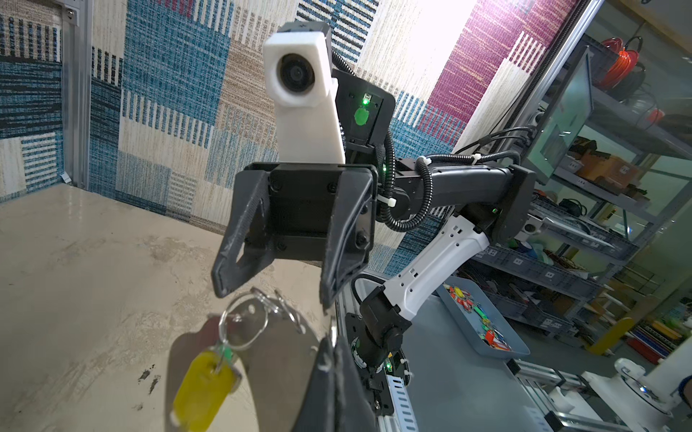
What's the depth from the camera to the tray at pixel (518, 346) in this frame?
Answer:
727 mm
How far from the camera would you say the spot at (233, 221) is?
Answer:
132 mm
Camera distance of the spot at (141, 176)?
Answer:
662 mm
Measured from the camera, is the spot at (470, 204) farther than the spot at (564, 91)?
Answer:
no
